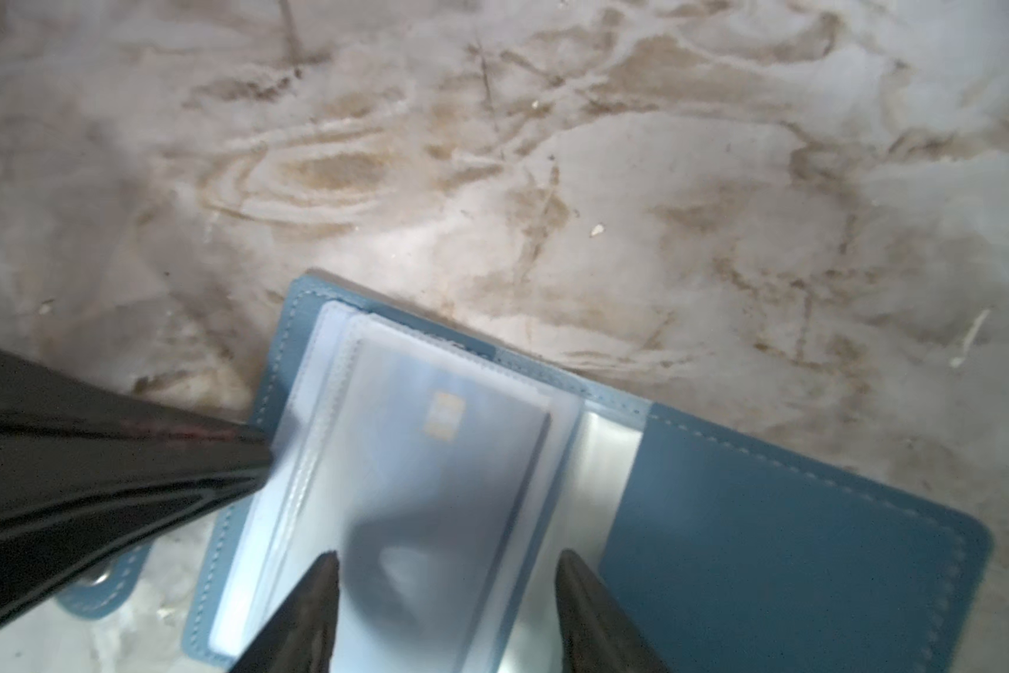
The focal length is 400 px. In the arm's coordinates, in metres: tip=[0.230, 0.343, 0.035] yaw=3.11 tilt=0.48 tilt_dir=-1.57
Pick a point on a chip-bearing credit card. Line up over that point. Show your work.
Chip-bearing credit card: at (442, 463)
Spot straight below the gripper: (451, 554)
Offset right in the image ≈ -0.003 m
Offset up in the image ≈ 0.023 m
Image right, in the arm's axes = (cos(yaw), sin(yaw)) = (cos(3.11), sin(3.11)) = (-1.000, 0.032)
Image up, in the arm's axes = (-sin(yaw), cos(yaw)) = (-0.032, -1.000)
Move = offset right × image right + offset up × image up = -0.003 × (-1.000, 0.032) + 0.023 × (-0.032, -1.000) = (0.002, -0.023) m
Goal = tip + move = (0.230, 0.343) + (0.002, -0.023) = (0.232, 0.320) m
Distance to move = √(0.002² + (-0.023)²) = 0.023 m
Lined up to begin with (within 0.02 m)? 0.023 ≥ 0.02, so no
